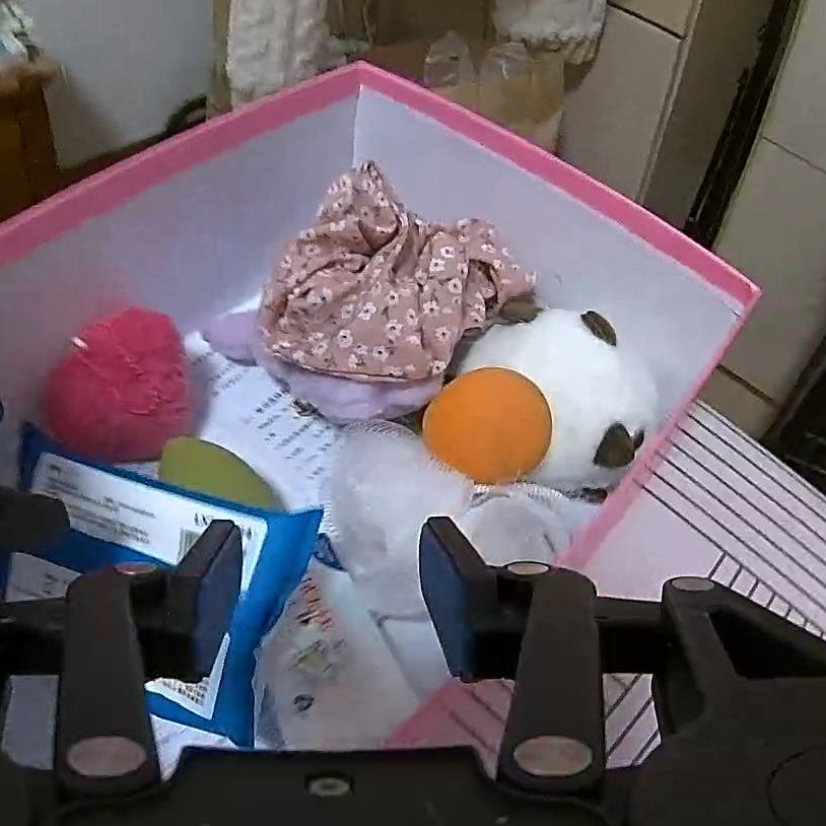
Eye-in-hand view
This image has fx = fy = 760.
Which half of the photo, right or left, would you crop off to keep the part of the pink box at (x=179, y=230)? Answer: Right
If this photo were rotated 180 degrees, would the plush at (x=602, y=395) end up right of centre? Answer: No
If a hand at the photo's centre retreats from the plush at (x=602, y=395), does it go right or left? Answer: Left
